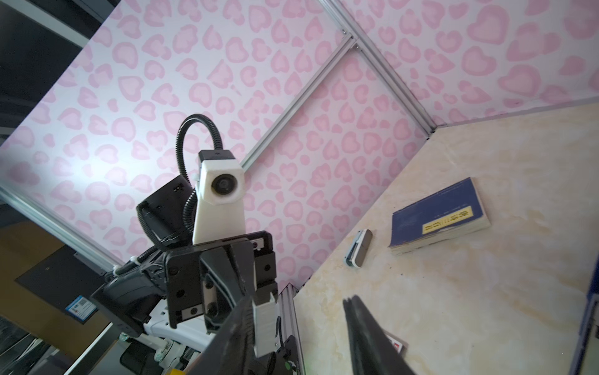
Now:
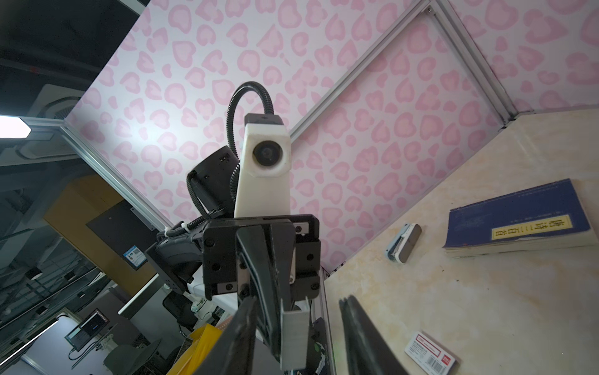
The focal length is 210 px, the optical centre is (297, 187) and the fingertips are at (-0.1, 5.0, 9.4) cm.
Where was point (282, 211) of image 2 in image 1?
[238, 231]
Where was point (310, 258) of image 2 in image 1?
[267, 269]
